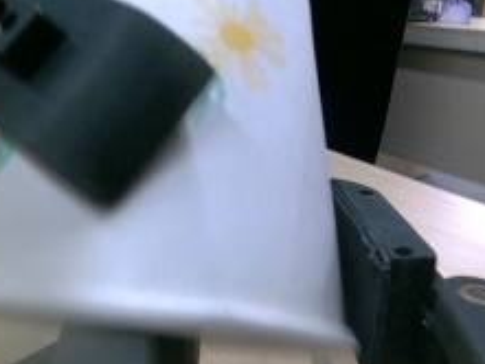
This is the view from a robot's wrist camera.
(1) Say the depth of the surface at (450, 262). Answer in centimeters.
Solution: 42.3 centimeters
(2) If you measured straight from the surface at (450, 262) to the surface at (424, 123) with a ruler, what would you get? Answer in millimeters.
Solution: 1342 millimeters
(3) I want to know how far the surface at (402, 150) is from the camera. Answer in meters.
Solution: 1.746 meters
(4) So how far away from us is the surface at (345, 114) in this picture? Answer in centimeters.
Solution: 153.4 centimeters
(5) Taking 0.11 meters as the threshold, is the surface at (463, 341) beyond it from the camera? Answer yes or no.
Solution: no
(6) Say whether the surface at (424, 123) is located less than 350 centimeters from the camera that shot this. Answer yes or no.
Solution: yes
